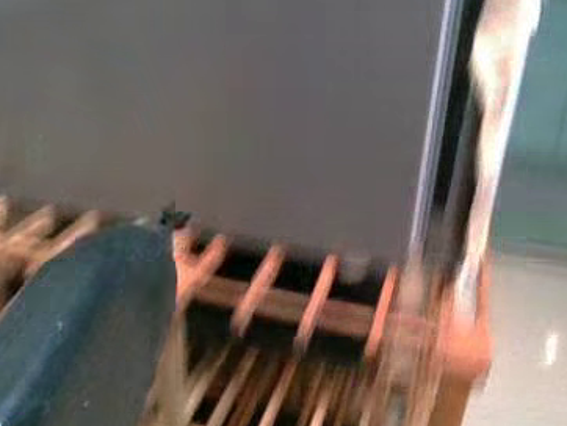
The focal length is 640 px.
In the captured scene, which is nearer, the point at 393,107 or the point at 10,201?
the point at 393,107

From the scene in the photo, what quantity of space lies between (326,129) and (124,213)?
0.190 metres

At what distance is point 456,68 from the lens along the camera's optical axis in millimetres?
393

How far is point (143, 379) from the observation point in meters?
0.085

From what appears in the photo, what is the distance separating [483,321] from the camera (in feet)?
1.419

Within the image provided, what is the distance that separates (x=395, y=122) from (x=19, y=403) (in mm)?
365

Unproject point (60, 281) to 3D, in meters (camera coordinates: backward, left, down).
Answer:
(-0.073, 0.024, 0.007)

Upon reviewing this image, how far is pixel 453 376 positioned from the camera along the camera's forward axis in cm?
41.5

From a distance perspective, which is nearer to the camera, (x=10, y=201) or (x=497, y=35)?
(x=497, y=35)

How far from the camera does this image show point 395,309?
470 millimetres

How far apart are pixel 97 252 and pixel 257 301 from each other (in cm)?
39.4

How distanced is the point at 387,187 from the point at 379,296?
0.292ft

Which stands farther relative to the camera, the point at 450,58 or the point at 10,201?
the point at 10,201

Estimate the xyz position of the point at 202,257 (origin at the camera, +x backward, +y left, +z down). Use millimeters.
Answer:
(-494, 60, 34)

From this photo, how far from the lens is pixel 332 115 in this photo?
0.416m

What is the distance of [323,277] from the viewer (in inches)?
18.17

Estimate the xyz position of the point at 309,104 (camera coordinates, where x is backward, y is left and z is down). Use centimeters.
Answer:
(-41.9, -1.7, -7.1)

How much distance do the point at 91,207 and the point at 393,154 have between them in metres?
0.253

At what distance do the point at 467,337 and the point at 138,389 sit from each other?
1.208 ft

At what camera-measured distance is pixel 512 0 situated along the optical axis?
35.8 centimetres

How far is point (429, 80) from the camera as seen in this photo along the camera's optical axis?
38.2cm
